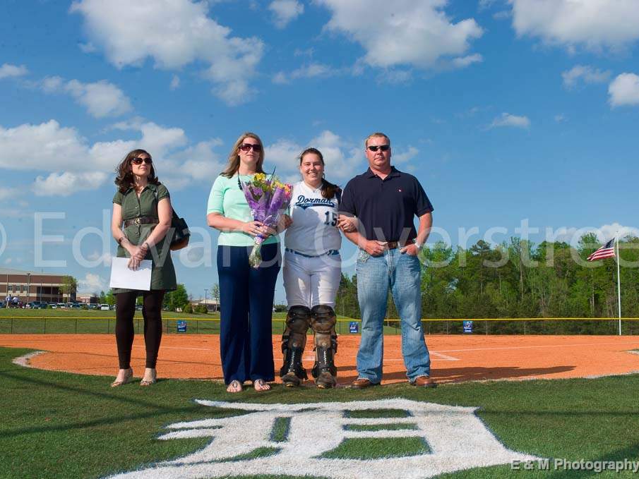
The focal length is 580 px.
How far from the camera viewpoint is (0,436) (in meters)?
2.88

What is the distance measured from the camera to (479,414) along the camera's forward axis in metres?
3.43

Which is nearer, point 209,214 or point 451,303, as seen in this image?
point 209,214

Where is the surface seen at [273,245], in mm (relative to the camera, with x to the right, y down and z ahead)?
(-380, 53, 4782)

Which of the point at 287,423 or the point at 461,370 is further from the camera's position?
the point at 461,370

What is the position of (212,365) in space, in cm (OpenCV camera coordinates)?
(-148, 175, 802)

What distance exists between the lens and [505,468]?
228 centimetres

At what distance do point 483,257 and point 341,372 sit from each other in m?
68.0

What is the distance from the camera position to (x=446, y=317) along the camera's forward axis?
166 feet

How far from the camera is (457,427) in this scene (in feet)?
10.1

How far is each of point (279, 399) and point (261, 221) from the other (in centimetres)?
141

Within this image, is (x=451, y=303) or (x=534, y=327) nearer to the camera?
(x=534, y=327)

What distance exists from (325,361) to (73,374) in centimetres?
264

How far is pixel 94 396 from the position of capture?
4.23m

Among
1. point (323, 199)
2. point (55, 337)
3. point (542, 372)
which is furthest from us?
point (55, 337)

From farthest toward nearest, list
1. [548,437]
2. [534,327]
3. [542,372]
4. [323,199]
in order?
[534,327]
[542,372]
[323,199]
[548,437]

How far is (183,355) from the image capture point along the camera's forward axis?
1048cm

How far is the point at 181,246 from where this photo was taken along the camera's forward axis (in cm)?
517

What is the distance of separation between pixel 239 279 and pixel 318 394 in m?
1.14

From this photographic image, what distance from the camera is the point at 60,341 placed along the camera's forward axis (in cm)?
1832

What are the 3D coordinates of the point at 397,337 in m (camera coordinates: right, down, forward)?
(3.45, 4.33, 25.53)

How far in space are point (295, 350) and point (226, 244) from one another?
1.09 meters

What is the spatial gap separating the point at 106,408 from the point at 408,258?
8.50 feet
